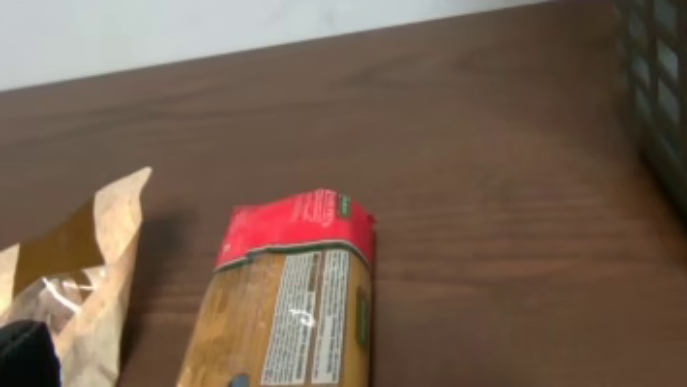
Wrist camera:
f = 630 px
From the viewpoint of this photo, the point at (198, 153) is 490 mm away.
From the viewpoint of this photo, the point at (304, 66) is 577 mm away.
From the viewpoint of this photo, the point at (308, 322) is 288 mm away.
